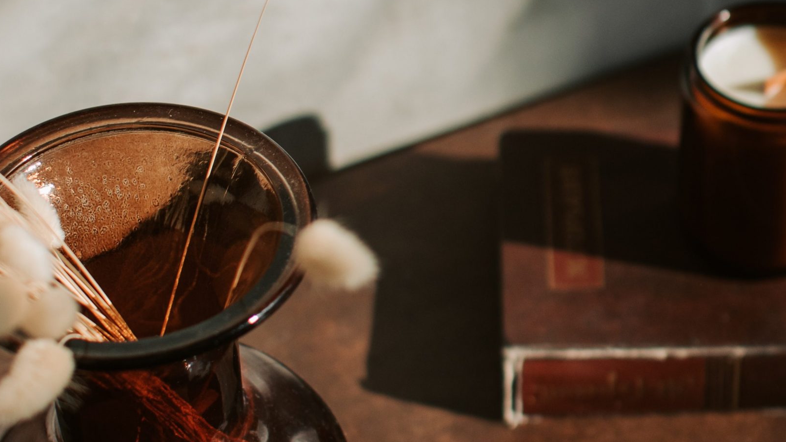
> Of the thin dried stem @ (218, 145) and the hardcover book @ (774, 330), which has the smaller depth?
The thin dried stem
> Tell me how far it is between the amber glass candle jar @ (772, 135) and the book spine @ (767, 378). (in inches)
4.1 inches
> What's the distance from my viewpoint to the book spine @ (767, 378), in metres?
0.737 metres
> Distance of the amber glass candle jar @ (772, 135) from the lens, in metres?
0.691 metres
